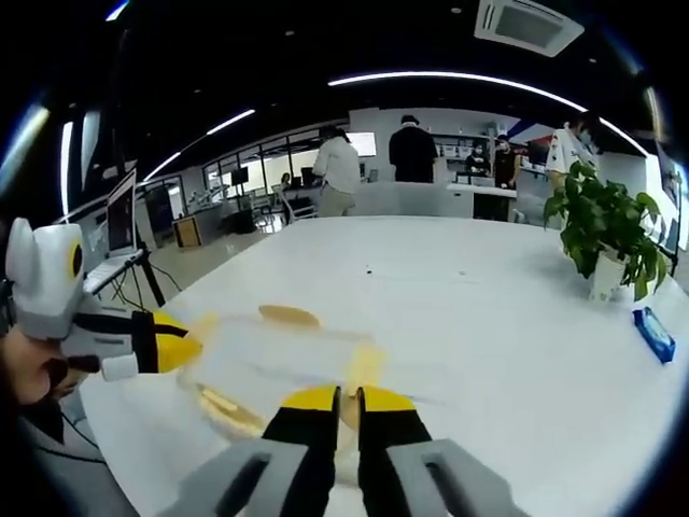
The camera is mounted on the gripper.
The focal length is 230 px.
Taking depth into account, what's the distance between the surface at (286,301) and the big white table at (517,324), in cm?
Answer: Roughly 41.8 centimeters.
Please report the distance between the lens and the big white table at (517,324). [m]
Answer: Roughly 0.284 meters.
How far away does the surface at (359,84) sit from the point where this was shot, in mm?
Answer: Roughly 2672 millimeters.
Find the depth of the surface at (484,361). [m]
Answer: Roughly 0.241 meters.
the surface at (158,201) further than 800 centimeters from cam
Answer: No.
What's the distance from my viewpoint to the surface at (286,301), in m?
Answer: Roughly 0.431 meters.
